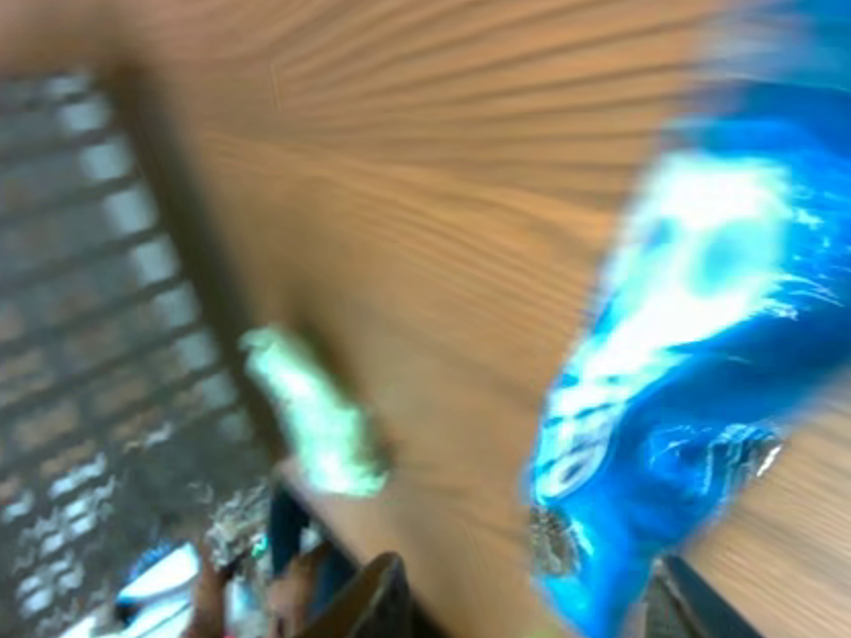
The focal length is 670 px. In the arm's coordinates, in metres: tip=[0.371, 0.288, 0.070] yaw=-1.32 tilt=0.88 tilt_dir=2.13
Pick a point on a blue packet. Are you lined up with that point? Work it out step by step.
Blue packet: pixel (735, 371)
Going straight down, the gripper lands at: (778, 389)
Error right in the picture ≈ -0.008 m
Error up in the picture ≈ 0.003 m
Picture right, in the arm's axes = (cos(yaw), sin(yaw)) = (cos(-1.32), sin(-1.32)) = (0.248, -0.969)
Picture up, in the arm's axes = (-sin(yaw), cos(yaw)) = (0.969, 0.248)
Move = error right * picture right + error up * picture up = -0.008 * (0.248, -0.969) + 0.003 * (0.969, 0.248) = (0.001, 0.008) m
New position = tip + move = (0.371, 0.288) + (0.001, 0.008) = (0.372, 0.296) m
Length of the move = sqrt(0.001^2 + 0.008^2) = 0.008 m
Lined up (within 0.02 m)? 0.008 < 0.02, so yes
